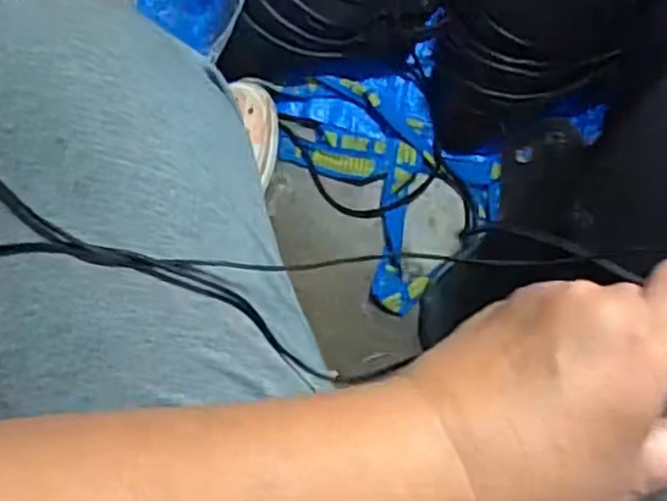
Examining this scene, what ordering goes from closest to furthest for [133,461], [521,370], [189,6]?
[133,461], [521,370], [189,6]

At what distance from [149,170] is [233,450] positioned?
0.439 feet

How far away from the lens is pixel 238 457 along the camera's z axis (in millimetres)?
214

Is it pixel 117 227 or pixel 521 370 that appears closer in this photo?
pixel 521 370

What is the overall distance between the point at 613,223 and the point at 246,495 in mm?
205

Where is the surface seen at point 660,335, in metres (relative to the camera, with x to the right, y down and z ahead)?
(0.103, 0.027, 0.231)

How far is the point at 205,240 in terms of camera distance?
0.321 meters

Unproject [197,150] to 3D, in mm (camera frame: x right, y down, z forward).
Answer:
(-61, -44, 332)

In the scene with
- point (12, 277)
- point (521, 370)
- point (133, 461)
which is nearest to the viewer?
point (133, 461)

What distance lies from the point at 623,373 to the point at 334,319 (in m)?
0.518

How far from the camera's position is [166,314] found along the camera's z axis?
30.1cm

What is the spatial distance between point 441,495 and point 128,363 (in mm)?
137

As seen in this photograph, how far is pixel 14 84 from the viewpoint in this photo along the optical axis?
0.951 ft

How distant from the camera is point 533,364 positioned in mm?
235

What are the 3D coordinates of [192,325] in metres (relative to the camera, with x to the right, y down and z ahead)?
(-0.059, 0.031, 0.309)

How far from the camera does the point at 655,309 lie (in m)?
0.237

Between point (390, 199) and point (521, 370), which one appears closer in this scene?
point (521, 370)

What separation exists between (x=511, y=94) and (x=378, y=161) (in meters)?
0.159

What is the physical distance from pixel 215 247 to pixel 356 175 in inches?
17.74

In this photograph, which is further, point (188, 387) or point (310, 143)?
point (310, 143)

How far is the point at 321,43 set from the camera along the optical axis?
75.3cm

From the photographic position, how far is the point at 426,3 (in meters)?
0.767

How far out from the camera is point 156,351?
296 millimetres
